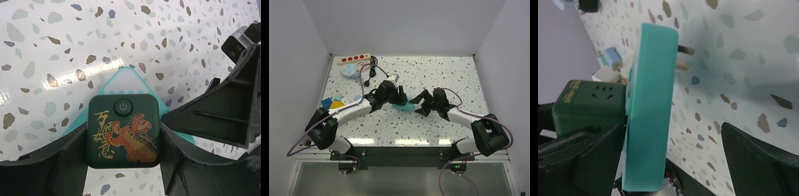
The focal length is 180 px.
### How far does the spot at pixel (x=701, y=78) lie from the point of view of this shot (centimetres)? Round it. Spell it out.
twenty-one centimetres

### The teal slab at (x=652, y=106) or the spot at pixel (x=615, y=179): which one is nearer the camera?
the teal slab at (x=652, y=106)

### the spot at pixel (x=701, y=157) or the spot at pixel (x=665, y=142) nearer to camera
the spot at pixel (x=665, y=142)

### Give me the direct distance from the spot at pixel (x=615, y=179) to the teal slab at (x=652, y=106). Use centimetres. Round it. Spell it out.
fifty-one centimetres

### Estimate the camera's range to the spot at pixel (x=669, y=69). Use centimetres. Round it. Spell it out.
fourteen centimetres

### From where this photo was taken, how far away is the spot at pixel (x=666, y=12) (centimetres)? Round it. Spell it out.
twenty-one centimetres

